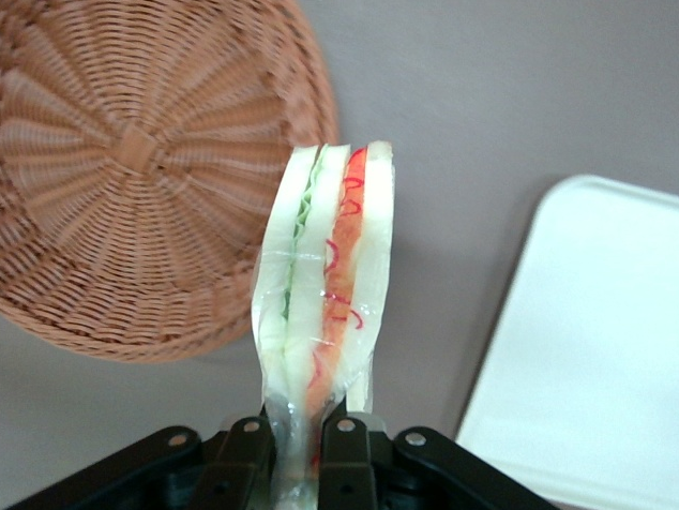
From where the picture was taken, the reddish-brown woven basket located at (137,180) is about 31 cm away.
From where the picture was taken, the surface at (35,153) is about 31 cm away.
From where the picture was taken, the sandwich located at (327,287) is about 14 cm away.
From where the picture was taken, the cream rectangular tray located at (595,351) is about 33 cm away.
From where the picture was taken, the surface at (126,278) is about 33 cm away.
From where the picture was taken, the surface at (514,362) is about 34 cm away.
